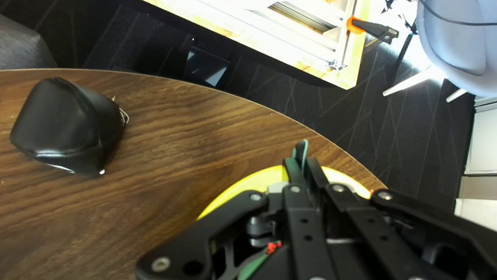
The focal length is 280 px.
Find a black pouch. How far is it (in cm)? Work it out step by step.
Location: (66, 128)
Edge pixels: (51, 166), (87, 88)
Size in the image = √((87 − 51)² + (166 − 88)²) = 86 px
Actual size ≈ 5.1 cm
Depth = focal length × actual size / size in the image = 280 × 5.1 / 86 = 16.6 cm
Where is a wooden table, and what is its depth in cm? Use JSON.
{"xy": [163, 155], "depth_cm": 22.9}
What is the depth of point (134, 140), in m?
0.224
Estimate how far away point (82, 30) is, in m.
1.153
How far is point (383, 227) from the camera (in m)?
0.094
